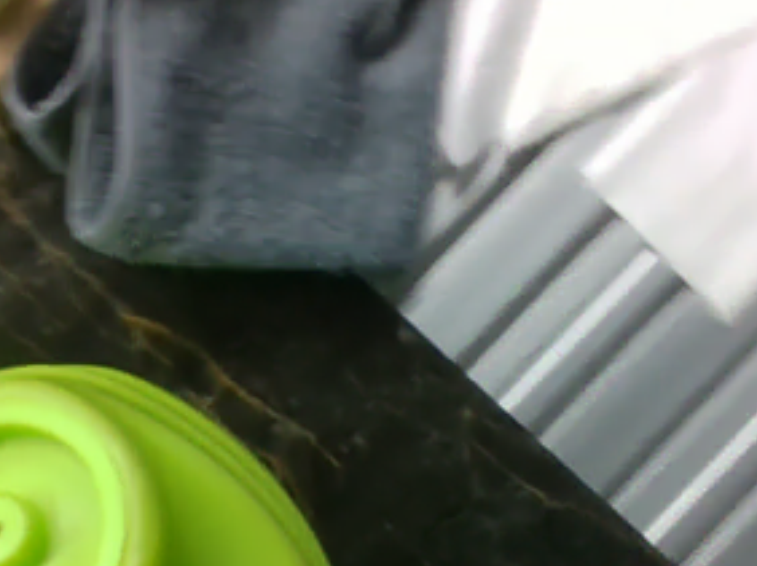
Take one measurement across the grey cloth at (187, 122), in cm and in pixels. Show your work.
Physical size: about 15.6 cm
Endpoints: (12, 122), (436, 122)
Apparent size = 436 - 12 = 424 px
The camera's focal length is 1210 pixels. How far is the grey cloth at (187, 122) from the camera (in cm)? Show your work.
Distance from the camera = focal length * physical size / apparent size = 1210 * 15.6 / 424 = 44.5 cm
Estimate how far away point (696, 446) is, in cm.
48.5
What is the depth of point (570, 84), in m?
0.475
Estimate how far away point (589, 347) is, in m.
0.482
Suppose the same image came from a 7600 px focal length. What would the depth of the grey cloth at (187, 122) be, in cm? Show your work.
Distance from the camera = focal length * physical size / apparent size = 7600 * 15.6 / 424 = 279.6 cm
